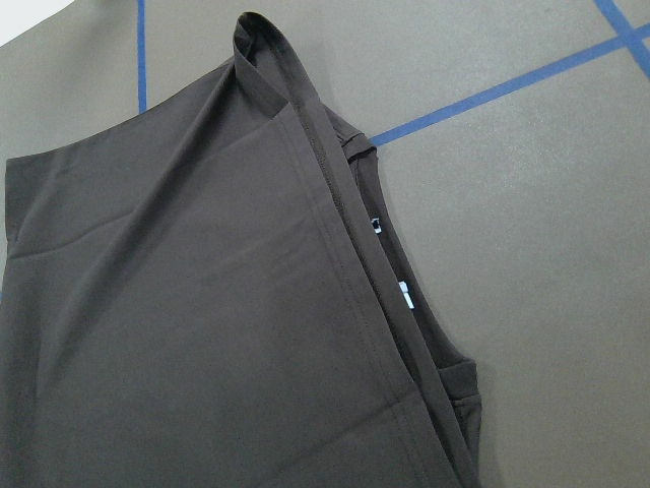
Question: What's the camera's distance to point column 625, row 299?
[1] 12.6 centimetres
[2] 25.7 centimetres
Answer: 2

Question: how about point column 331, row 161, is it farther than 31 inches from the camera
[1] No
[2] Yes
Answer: 1

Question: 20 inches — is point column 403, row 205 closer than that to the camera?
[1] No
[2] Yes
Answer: 2

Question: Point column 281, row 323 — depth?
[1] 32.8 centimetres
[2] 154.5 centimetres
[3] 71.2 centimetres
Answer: 1

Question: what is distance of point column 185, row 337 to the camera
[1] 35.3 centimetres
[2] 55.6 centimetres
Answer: 1

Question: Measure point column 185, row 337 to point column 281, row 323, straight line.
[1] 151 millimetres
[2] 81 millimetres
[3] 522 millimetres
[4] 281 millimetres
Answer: 2

